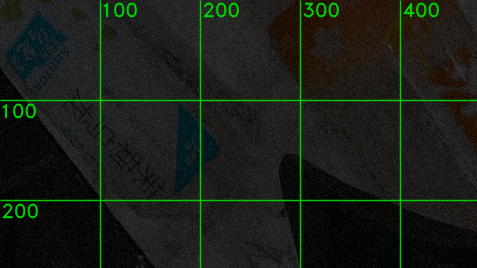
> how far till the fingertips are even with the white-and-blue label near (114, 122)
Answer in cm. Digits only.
2.2
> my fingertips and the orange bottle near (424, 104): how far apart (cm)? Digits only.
9.2
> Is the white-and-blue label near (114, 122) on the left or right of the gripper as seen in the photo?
left
